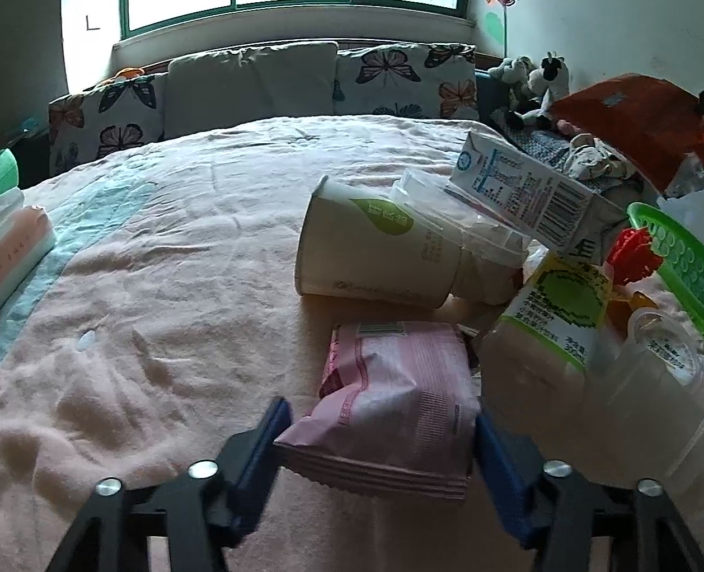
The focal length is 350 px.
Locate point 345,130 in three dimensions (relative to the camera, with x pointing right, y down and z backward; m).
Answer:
(-0.013, -0.233, -0.478)

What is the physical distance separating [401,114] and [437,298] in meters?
1.084

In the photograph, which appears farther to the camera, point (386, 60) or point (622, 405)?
point (386, 60)

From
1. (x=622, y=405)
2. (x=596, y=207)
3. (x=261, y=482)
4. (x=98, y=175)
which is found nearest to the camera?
(x=261, y=482)

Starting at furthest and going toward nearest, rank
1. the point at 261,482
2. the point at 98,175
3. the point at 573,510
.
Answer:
the point at 98,175 → the point at 261,482 → the point at 573,510

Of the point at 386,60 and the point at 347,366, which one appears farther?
the point at 386,60

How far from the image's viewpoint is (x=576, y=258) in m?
0.169

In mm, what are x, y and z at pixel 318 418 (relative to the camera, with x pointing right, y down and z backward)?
(-10, 38, -93)

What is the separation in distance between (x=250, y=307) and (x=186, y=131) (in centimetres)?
106.2

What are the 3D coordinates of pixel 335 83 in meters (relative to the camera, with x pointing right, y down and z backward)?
(-0.066, -0.685, -1.022)

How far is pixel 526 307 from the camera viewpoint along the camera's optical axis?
15.2 cm

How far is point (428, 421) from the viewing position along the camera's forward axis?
0.094m

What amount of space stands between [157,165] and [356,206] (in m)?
0.378

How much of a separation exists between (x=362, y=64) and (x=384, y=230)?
3.620 feet

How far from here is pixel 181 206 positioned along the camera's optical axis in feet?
1.024

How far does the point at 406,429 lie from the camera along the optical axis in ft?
0.303

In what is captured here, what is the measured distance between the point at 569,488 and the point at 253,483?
76 mm

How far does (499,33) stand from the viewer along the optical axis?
1.266 meters

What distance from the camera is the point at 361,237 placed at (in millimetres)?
171

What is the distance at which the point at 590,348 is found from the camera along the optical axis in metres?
0.136

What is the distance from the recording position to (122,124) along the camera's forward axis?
878 millimetres

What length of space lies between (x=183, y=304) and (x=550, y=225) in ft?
0.750

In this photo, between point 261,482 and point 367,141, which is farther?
point 367,141
